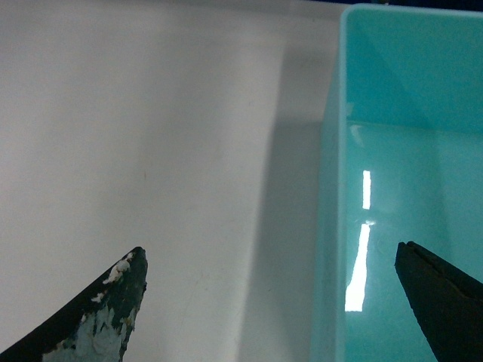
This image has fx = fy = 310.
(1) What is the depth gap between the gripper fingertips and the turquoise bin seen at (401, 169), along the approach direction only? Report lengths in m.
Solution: Approx. 0.141 m
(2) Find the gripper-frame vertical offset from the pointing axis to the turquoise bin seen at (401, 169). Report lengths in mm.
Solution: Down by 40 mm
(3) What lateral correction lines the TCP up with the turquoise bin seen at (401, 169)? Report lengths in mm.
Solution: Right by 116 mm
